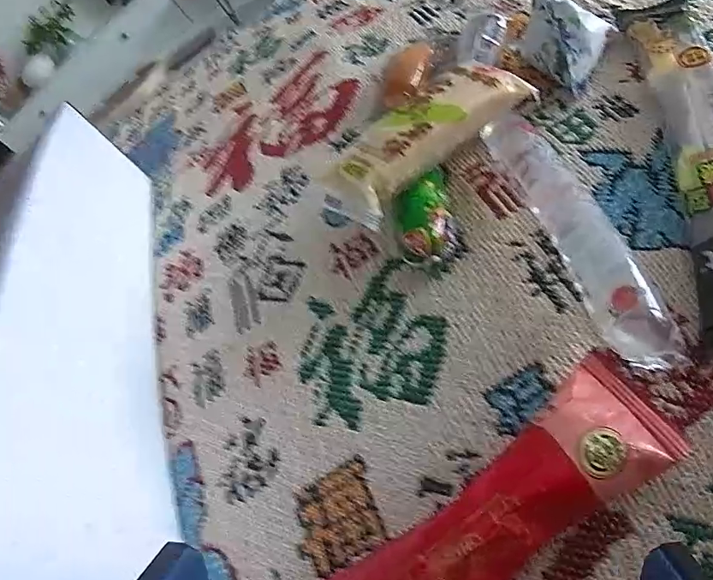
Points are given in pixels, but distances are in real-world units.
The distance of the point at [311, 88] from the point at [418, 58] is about 92 mm.
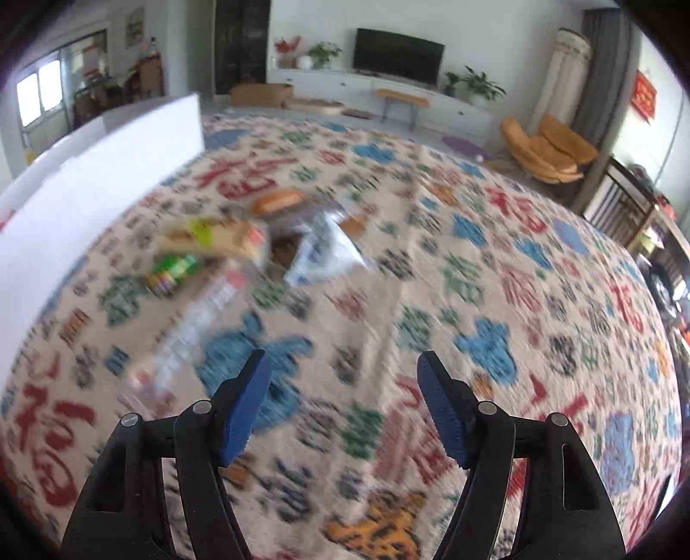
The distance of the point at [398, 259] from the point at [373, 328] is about 74 mm.
